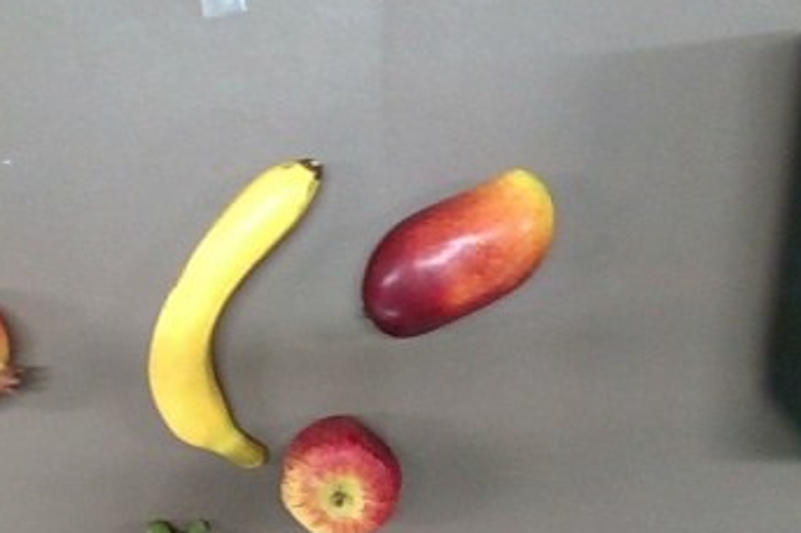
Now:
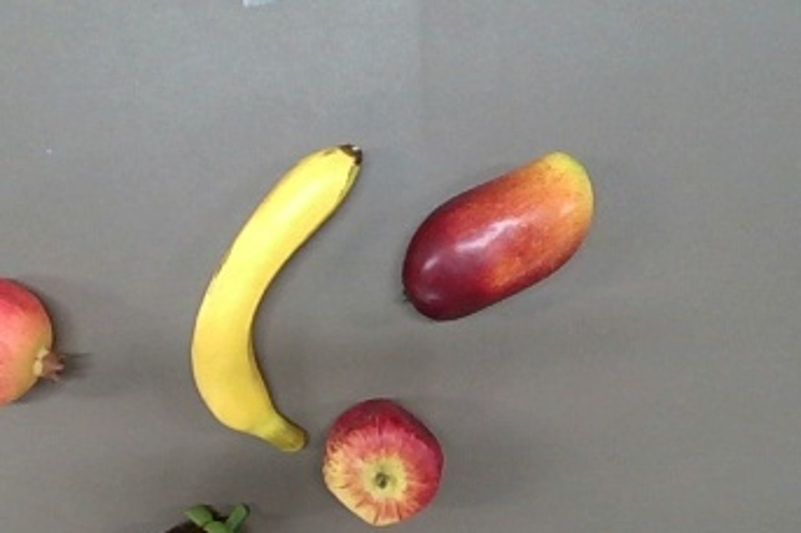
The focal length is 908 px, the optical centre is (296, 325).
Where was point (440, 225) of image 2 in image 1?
[399, 241]
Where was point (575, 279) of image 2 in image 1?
[537, 296]
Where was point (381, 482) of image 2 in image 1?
[338, 501]
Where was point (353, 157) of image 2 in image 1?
[313, 172]
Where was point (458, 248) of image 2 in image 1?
[417, 265]
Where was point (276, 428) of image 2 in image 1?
[235, 444]
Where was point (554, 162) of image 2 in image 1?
[515, 179]
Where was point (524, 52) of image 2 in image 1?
[486, 67]
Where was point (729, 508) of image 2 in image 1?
[691, 527]
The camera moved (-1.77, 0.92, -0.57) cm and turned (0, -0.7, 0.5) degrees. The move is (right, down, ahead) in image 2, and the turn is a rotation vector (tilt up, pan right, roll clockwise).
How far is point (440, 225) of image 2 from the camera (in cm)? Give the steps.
Same point in image 1: (399, 241)
Lens distortion: small
Without the rotation = (399, 241) rotated by (0, 0.7, -0.5) degrees = (410, 240)
Shift in x = 410 - 440 = -30 px
Pixels from centre = 410 - 296 = 114 px
Depth = (focal length * move right - pixels from centre * move ahead) / shift = (908 * (-1.77) - 114 * (-0.57)) / (-30) = (-1607.16 - (-64.98)) / (-30) = -1542.18 / (-30) = 51.4 cm
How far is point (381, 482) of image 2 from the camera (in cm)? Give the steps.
Same point in image 1: (338, 501)
Lens distortion: small
Without the rotation = (338, 501) rotated by (0, 0.7, -0.5) degrees = (351, 501)
Shift in x = 351 - 381 = -30 px
Pixels from centre = 351 - 296 = 55 px
Depth = (focal length * move right - pixels from centre * move ahead) / shift = (908 * (-1.77) - 55 * (-0.57)) / (-30) = (-1607.16 - (-31.35)) / (-30) = -1575.81 / (-30) = 52.5 cm
